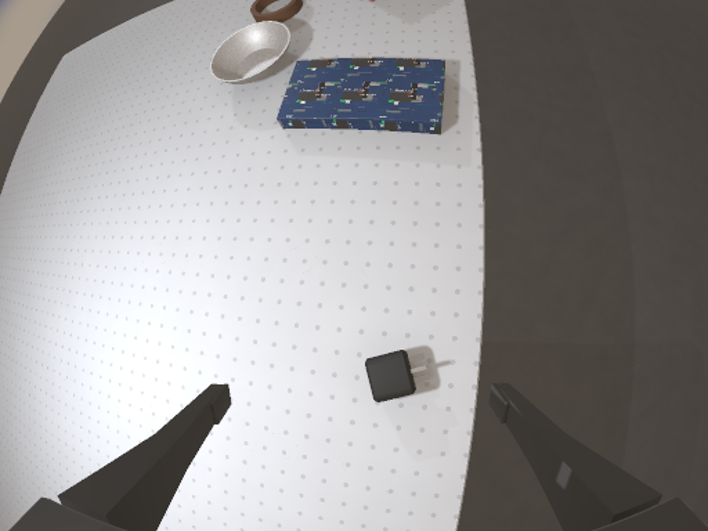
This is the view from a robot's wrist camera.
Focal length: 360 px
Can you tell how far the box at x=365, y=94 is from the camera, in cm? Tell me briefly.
About 41.8 cm.
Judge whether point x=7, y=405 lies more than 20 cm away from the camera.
Yep
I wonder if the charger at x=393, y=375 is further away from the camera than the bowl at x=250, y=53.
Nope
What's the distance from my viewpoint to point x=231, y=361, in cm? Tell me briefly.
Depth: 39.8 cm.
